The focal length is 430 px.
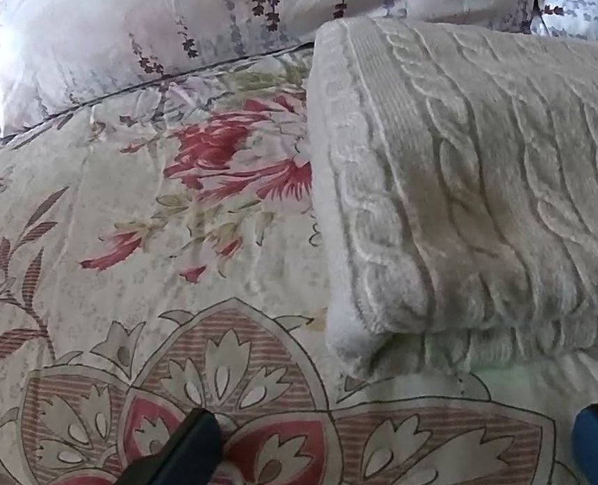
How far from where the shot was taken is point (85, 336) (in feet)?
0.51

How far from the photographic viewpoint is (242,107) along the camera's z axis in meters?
0.26

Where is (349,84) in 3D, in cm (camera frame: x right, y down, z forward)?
(1.6, -5.7, 14.6)

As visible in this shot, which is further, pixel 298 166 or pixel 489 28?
pixel 489 28

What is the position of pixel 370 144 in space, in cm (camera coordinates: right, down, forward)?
(1.9, -2.8, 11.9)

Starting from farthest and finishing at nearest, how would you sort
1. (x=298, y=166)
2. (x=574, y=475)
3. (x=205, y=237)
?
(x=298, y=166), (x=205, y=237), (x=574, y=475)

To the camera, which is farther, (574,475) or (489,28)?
(489,28)

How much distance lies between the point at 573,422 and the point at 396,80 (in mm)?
124

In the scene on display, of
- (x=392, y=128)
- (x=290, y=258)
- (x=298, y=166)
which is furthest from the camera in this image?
(x=298, y=166)

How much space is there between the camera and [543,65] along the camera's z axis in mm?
144

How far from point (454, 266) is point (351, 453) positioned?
0.06 meters

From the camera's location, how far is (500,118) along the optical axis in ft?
0.39

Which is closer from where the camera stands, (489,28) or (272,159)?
(272,159)

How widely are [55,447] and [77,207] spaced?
14.4cm

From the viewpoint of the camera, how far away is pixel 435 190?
11.0 centimetres

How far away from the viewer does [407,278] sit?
0.297ft

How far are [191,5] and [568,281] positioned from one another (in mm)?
303

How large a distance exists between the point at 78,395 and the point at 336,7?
0.972ft

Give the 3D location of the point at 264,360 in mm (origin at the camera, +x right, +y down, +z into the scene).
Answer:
(-12, 36, 129)

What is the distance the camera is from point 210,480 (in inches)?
4.12

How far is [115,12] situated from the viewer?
0.27 meters

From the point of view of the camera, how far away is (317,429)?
0.11m

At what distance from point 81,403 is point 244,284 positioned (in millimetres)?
76
